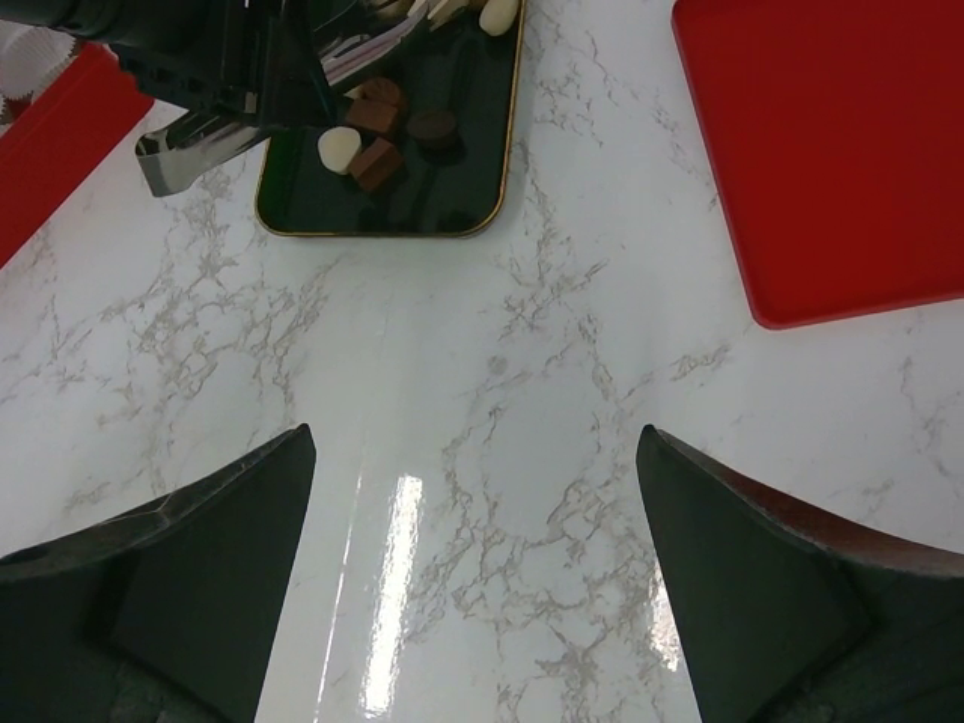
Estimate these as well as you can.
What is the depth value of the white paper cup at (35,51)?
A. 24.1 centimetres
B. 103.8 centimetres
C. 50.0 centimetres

C

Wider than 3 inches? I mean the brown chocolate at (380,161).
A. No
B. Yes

A

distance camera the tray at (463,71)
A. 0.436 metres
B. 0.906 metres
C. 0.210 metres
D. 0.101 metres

A

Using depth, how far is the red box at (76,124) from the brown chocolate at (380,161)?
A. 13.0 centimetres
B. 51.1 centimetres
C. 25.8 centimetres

C

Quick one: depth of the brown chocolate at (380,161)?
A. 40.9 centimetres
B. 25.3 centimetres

A

